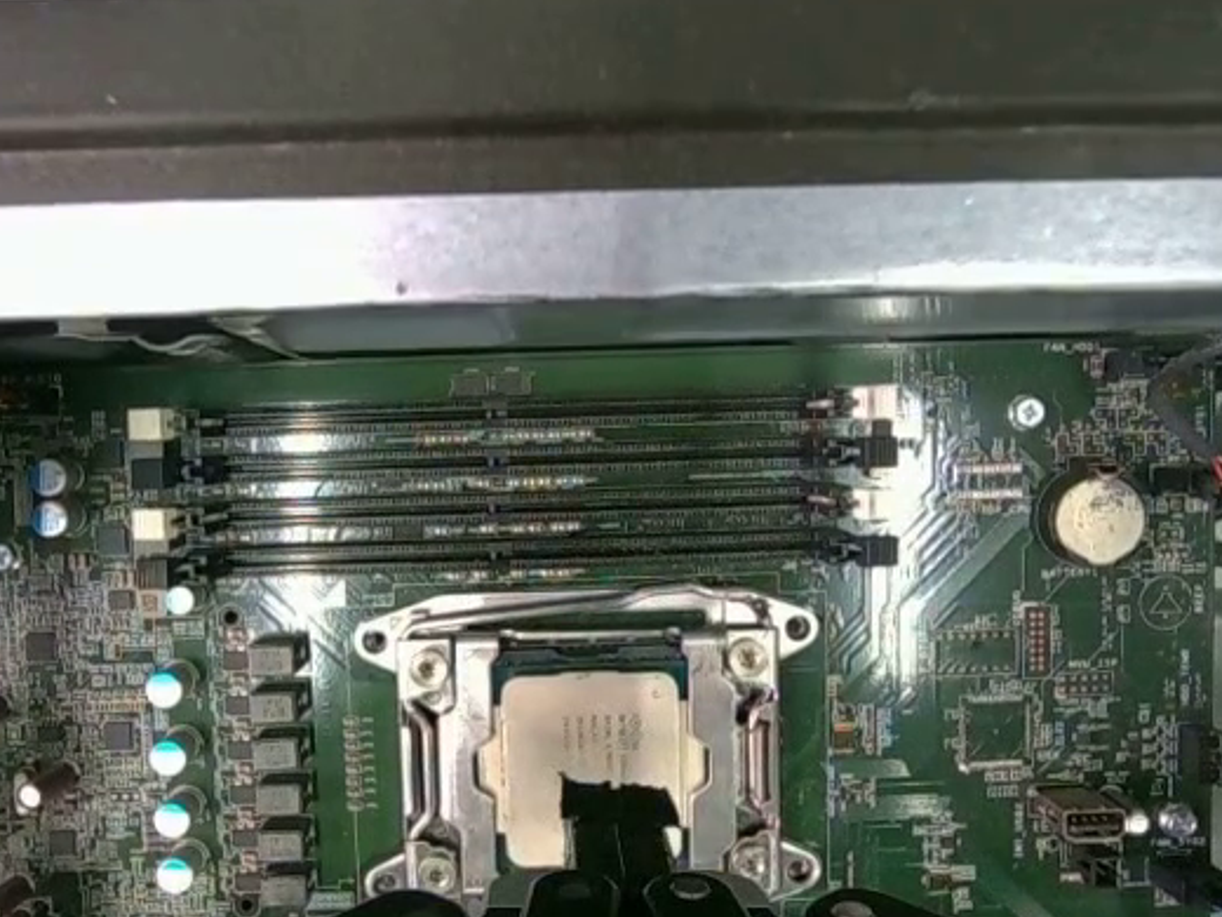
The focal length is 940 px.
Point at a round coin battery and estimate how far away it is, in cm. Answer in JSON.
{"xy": [1096, 513], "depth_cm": 20.4}
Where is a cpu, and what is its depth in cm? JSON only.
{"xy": [598, 746], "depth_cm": 20.4}
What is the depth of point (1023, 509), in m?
0.210
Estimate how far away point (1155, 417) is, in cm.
21.0
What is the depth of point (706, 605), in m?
0.208
